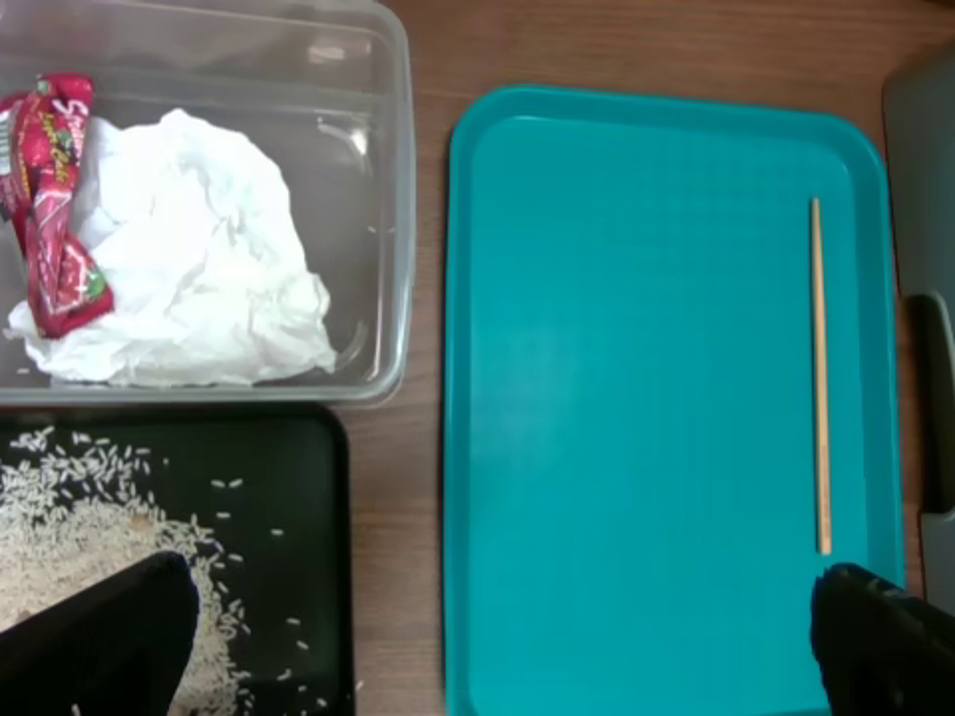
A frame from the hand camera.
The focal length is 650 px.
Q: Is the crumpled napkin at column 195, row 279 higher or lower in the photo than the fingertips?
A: higher
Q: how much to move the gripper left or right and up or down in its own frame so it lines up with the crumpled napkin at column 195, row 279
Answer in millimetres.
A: left by 167; down by 41
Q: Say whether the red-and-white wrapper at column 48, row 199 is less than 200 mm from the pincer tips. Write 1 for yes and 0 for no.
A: 0
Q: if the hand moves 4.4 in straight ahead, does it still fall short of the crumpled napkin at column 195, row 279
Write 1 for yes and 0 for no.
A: 1
